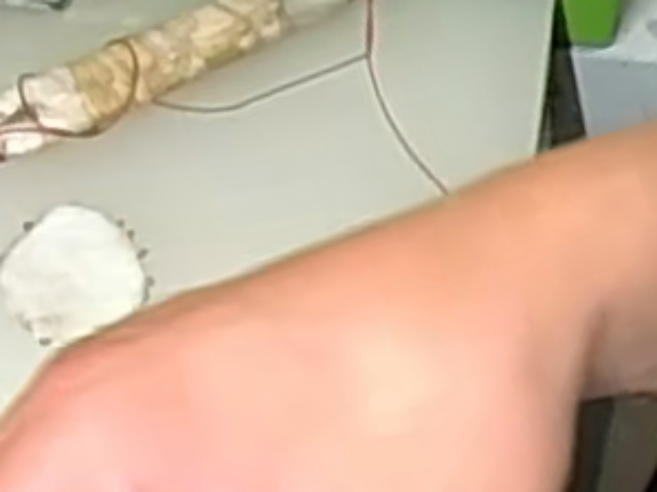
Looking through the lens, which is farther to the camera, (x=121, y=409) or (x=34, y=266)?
(x=34, y=266)

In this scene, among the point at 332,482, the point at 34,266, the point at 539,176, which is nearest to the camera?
the point at 332,482

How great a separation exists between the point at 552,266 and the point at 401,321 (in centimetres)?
3.2

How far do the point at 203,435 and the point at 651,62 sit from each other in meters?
0.34

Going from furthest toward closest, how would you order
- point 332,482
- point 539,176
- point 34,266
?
point 34,266, point 539,176, point 332,482

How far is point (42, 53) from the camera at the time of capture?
482 millimetres

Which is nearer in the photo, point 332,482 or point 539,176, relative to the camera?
point 332,482

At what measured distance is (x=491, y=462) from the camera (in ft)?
0.77

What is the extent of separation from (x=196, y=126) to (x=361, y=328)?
0.729ft

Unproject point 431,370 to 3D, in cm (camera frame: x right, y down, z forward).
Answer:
(1.7, 2.1, 23.7)

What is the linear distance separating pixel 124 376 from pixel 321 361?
33 millimetres

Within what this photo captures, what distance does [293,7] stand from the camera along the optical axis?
480mm

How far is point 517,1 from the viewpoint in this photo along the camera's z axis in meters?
0.51

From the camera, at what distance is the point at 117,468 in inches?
9.12

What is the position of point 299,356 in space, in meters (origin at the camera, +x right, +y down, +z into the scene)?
(-0.005, 0.019, 0.237)

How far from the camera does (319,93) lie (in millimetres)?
447

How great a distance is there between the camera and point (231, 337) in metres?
0.24

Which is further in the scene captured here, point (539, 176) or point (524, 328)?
point (539, 176)

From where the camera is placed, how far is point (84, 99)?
45.0 centimetres

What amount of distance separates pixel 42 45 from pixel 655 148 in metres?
0.27

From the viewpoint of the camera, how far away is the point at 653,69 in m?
0.52

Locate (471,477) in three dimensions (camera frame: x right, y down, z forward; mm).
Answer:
(23, 38, 233)
